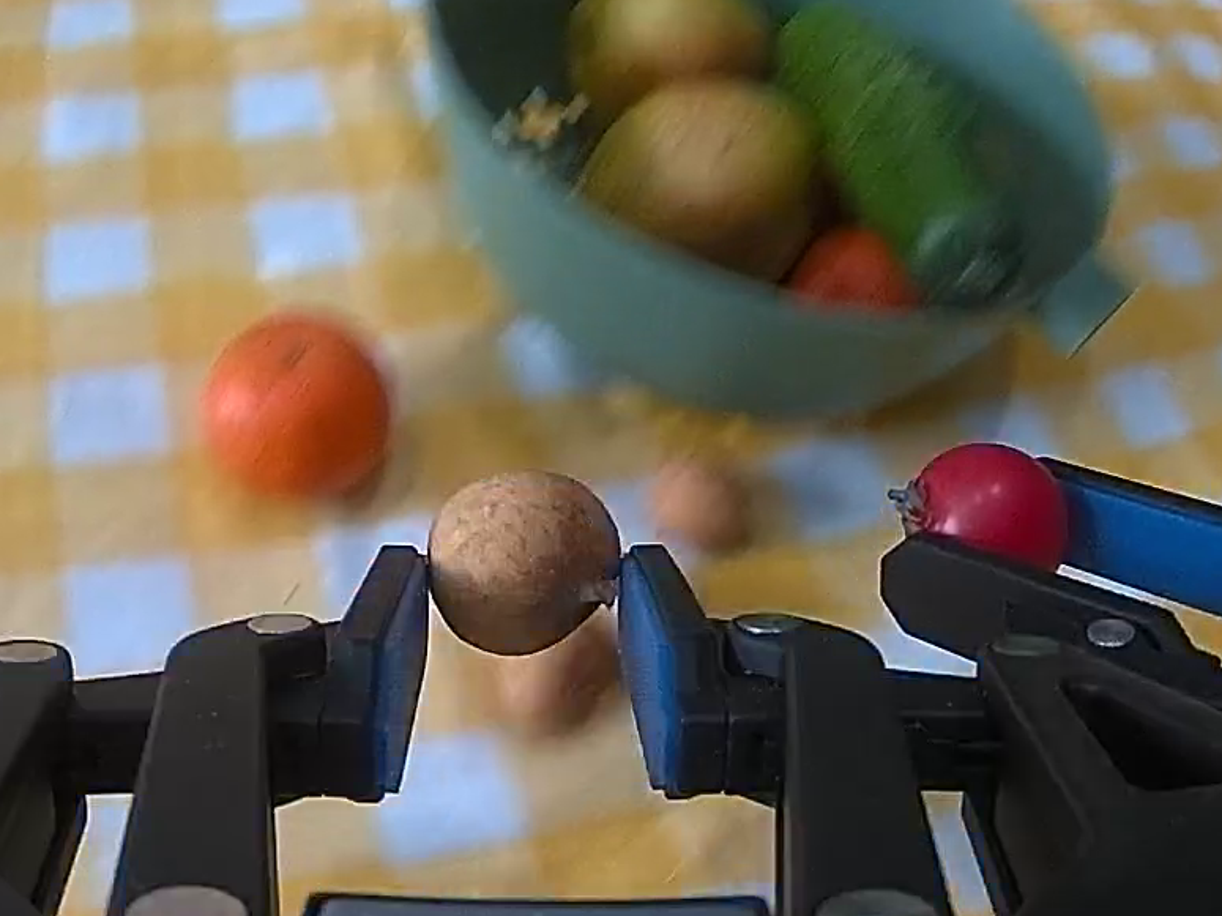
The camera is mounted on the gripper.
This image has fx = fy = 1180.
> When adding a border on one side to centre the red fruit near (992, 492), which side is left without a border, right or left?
Left
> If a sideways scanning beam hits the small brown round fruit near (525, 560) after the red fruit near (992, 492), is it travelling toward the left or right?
Left
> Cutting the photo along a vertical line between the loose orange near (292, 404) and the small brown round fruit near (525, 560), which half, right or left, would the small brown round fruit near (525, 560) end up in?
Right
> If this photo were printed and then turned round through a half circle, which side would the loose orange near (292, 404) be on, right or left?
Right
